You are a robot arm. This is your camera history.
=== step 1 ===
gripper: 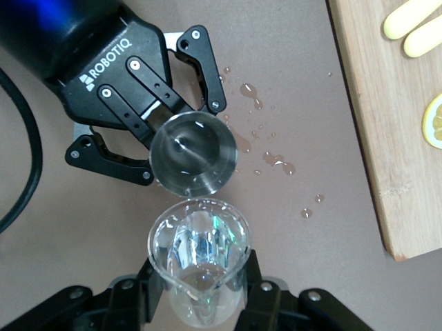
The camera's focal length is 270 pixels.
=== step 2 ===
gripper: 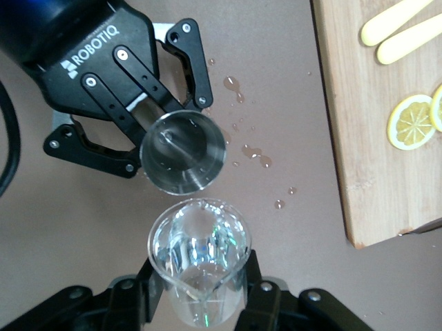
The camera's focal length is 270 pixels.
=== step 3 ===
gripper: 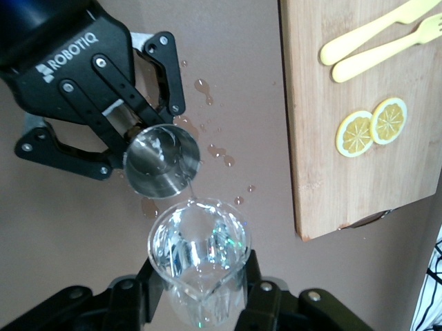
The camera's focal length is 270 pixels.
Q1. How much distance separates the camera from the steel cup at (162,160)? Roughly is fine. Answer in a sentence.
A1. The steel cup at (162,160) is at a depth of 16 cm.

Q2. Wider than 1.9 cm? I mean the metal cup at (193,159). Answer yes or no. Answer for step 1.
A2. yes

